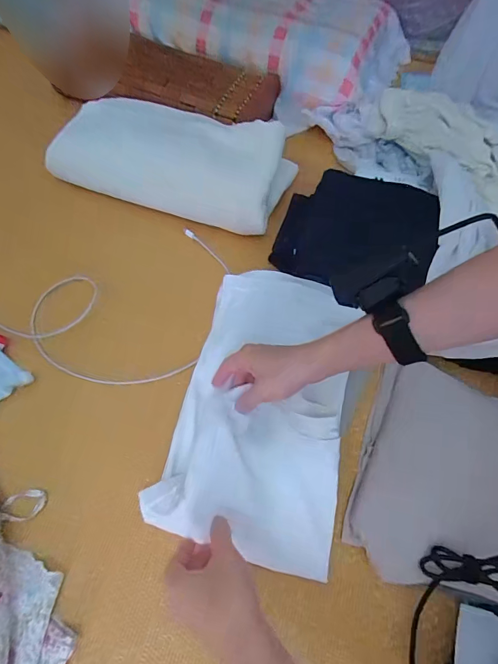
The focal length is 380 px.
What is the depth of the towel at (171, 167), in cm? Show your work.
Endpoints: (68, 122), (288, 187)
Real size ≈ 35.6 cm
Apparent size = √((288 - 68)² + (187 - 122)²) = 229 px
Distance = focal length × real size / apparent size = 380 × 35.6 / 229 = 59.1 cm
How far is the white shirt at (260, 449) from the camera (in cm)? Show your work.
Endpoints: (300, 278), (201, 542)
Real size ≈ 32.4 cm
Apparent size = √((300 - 201)² + (542 - 278)²) = 282 px
Distance = focal length × real size / apparent size = 380 × 32.4 / 282 = 43.7 cm
